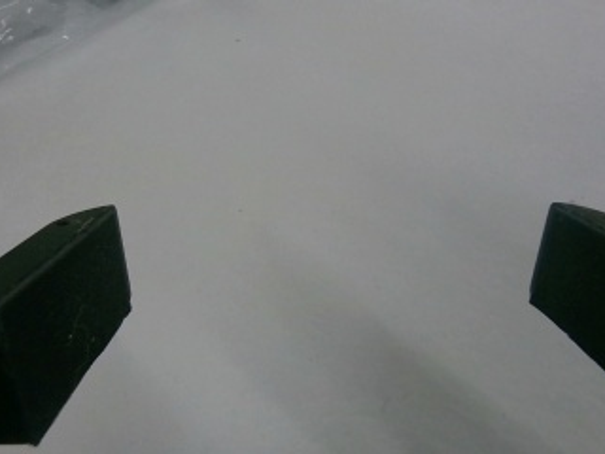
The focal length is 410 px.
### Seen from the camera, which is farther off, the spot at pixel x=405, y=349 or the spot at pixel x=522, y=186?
spot at pixel x=522, y=186

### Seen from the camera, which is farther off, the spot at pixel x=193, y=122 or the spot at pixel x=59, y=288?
spot at pixel x=193, y=122

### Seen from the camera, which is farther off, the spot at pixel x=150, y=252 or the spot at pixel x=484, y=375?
spot at pixel x=150, y=252

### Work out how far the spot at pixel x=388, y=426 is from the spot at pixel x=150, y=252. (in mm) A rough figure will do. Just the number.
121

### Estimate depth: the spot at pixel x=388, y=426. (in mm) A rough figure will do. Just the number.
132

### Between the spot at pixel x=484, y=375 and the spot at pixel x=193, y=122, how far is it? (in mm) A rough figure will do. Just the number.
190

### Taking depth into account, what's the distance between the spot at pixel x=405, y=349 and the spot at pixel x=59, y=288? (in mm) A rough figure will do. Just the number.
115

